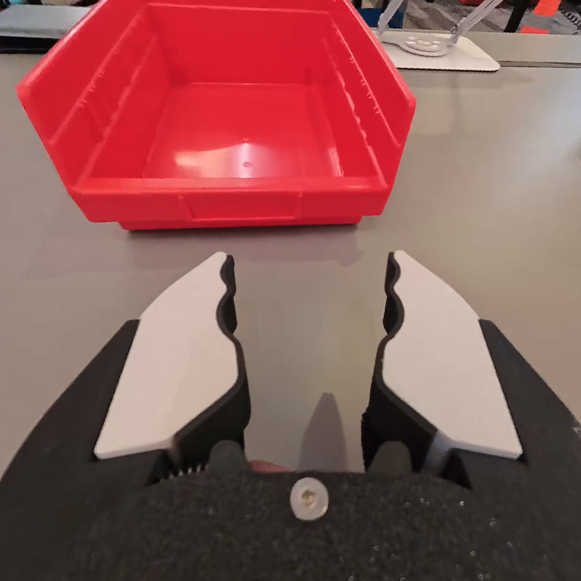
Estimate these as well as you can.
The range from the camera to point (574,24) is 278 centimetres.
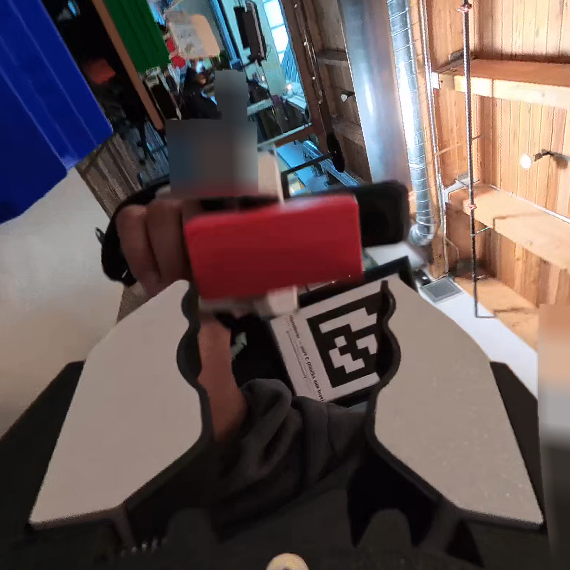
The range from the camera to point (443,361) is 9 centimetres.
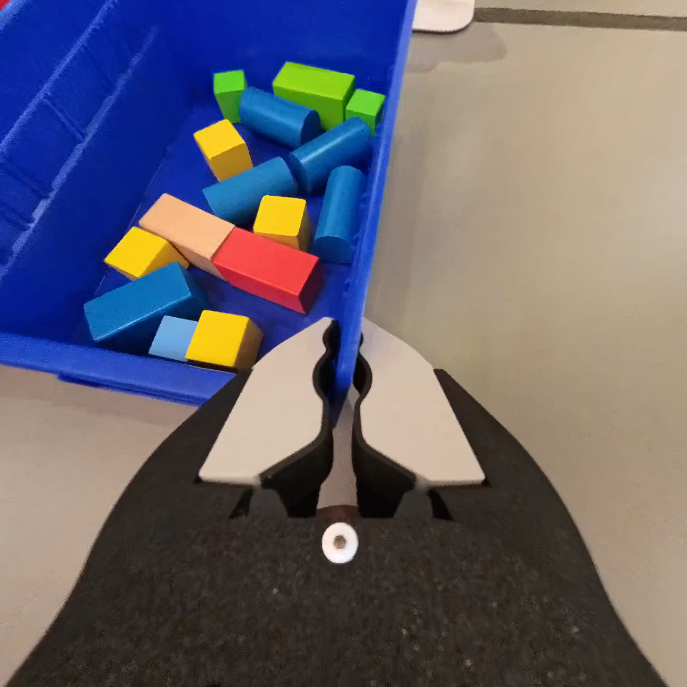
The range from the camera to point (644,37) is 28 centimetres.
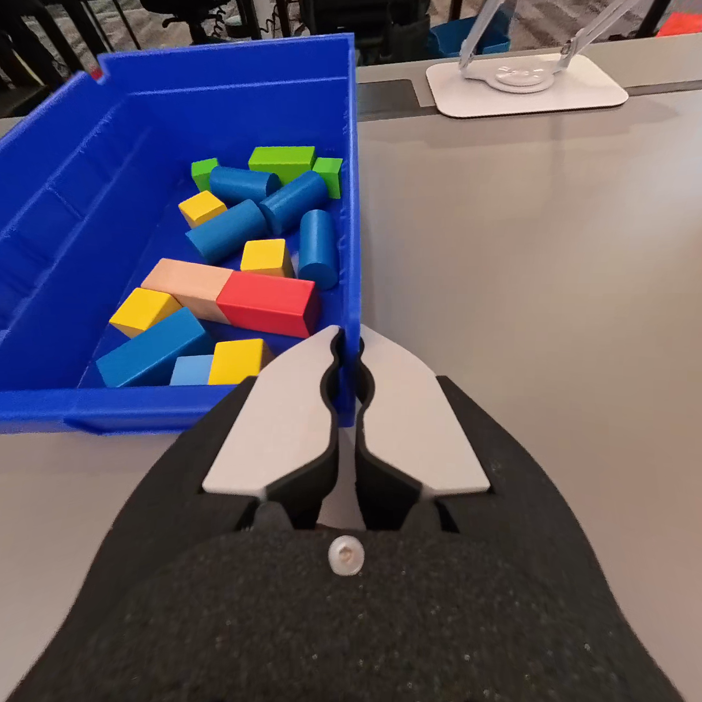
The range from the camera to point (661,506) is 15 centimetres.
